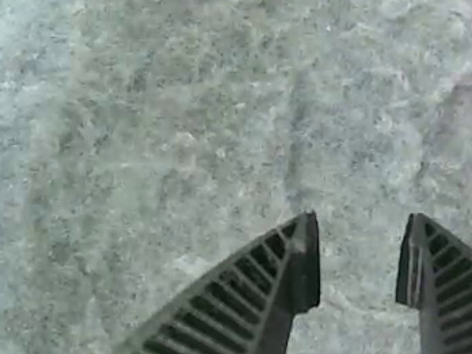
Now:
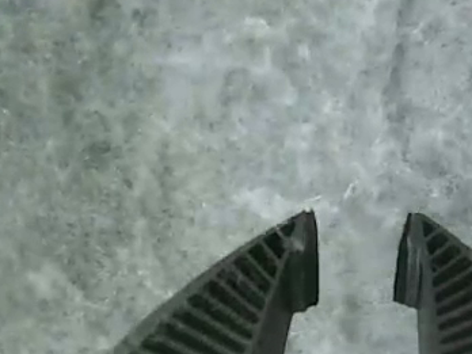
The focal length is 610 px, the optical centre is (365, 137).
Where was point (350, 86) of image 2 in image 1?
[256, 174]
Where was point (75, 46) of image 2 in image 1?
[47, 170]
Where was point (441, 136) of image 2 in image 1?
[331, 210]
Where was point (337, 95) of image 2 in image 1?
[247, 183]
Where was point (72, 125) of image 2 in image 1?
[40, 230]
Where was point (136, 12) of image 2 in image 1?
[95, 141]
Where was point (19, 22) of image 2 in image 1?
[5, 157]
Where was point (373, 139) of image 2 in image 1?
[277, 215]
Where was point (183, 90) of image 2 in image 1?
[129, 194]
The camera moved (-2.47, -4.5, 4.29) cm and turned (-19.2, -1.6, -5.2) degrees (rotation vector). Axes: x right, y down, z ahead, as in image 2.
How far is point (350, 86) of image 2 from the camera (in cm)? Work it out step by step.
Match in image 1: (256, 174)
Lens distortion: small
Without the rotation = (256, 174) rotated by (19.2, 1.6, 5.2) degrees = (276, -44)
Parallax in y = -44 - 86 = -130 px
Pixels from centre = -44 - 137 = -181 px
Depth = (focal length * move down - pixels from centre * move ahead) / parallax = (610 * (-4.5) - (-181) * 4.29) / (-130) = (-2745 - (-776.49)) / (-130) = -1968.51 / (-130) = 15.1 cm
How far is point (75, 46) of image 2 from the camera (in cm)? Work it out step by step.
Match in image 1: (47, 170)
Lens distortion: small
Without the rotation = (47, 170) rotated by (19.2, 1.6, 5.2) degrees = (62, -68)
Parallax in y = -68 - 46 = -114 px
Pixels from centre = -68 - 137 = -205 px
Depth = (focal length * move down - pixels from centre * move ahead) / parallax = (610 * (-4.5) - (-205) * 4.29) / (-114) = (-2745 - (-879.45)) / (-114) = -1865.55 / (-114) = 16.4 cm
